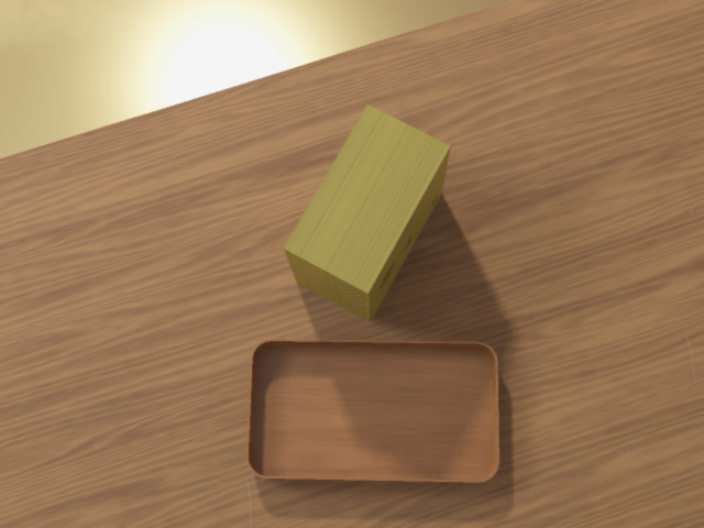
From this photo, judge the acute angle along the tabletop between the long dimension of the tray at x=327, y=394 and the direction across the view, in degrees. Around 1°
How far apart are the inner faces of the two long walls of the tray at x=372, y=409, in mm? Around 109 mm
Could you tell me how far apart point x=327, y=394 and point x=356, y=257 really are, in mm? Around 149 mm
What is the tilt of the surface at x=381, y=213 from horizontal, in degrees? Around 0°
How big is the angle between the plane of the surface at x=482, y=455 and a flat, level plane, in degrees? Around 0°
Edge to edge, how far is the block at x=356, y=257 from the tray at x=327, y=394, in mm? Around 20 mm
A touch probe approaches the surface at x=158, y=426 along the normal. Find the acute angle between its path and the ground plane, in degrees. Around 90°
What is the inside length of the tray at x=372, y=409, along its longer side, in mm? Around 199 mm
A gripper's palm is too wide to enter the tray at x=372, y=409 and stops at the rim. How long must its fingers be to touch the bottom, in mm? Around 24 mm
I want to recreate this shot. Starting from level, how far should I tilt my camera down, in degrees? Around 76°
